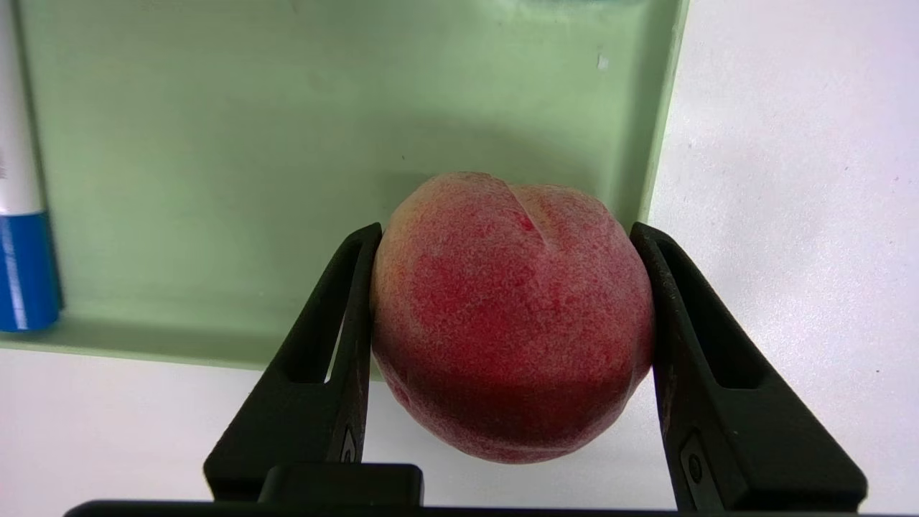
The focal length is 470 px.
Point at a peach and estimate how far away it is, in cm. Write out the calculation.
Location: (512, 288)
Endpoints: (371, 298), (652, 344)
Size in pixels = √((652 - 371)² + (344 - 298)²) = 285 px
True size ≈ 6.3 cm
Depth = focal length · true size / size in pixels = 470 · 6.3 / 285 = 10.4 cm
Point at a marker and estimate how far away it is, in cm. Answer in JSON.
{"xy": [30, 302], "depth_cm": 14.8}
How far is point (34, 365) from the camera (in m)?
0.163
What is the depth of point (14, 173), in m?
0.138
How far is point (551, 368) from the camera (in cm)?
9.2
